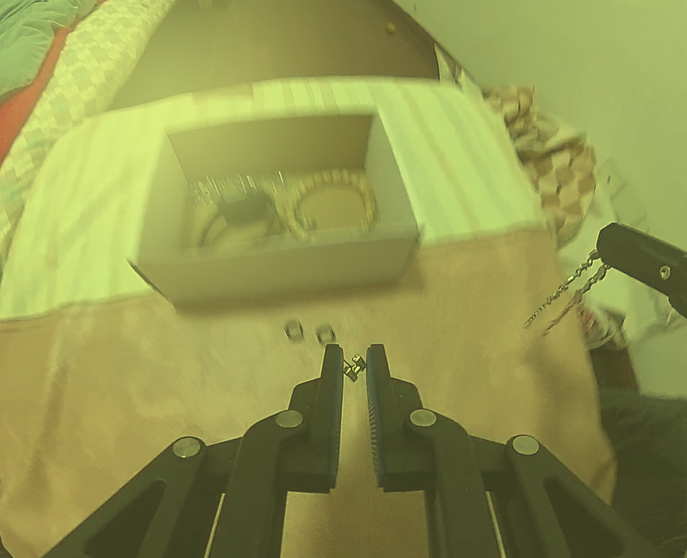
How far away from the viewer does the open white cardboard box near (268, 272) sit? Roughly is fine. About 21 centimetres from the camera.
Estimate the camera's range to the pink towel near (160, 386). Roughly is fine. 20 centimetres.
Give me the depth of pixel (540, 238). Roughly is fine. Looks like 29 centimetres.
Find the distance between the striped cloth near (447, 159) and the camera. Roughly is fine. I'd say 32 centimetres.
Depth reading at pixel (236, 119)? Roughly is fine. Its depth is about 22 centimetres.
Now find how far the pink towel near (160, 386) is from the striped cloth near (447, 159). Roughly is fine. I'd say 33 centimetres.
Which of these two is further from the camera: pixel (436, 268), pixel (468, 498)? Pixel (436, 268) is farther.
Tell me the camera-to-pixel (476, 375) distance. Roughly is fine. Looks like 23 centimetres.
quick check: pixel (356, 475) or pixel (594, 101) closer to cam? Pixel (356, 475), by the look of it.
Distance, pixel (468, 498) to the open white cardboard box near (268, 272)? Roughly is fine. Just about 18 centimetres.
